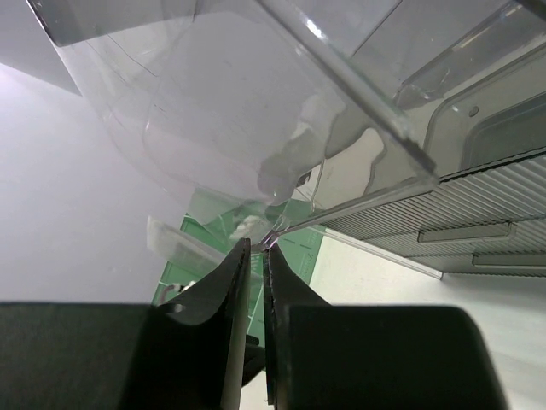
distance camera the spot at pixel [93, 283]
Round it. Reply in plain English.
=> Seen from the camera, the spot at pixel [93, 283] lies at a depth of 35 in.
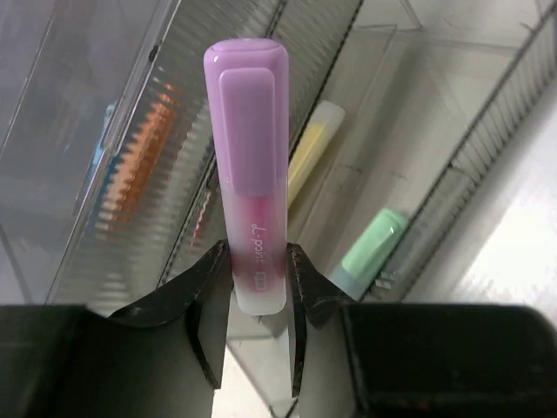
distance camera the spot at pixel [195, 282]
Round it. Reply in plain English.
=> Seen from the camera, the spot at pixel [195, 282] lies at a depth of 4 in.
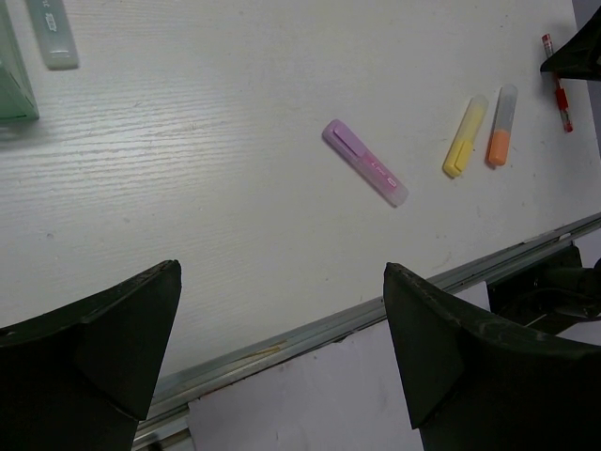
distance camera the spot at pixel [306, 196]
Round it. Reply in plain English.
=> Seen from the camera, the spot at pixel [306, 196] lies at a depth of 14 in.
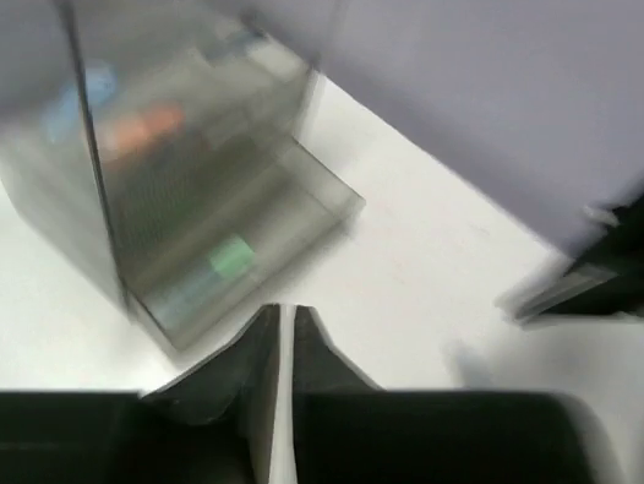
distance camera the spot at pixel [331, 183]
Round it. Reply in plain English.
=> Seen from the camera, the spot at pixel [331, 183] lies at a depth of 22 in.
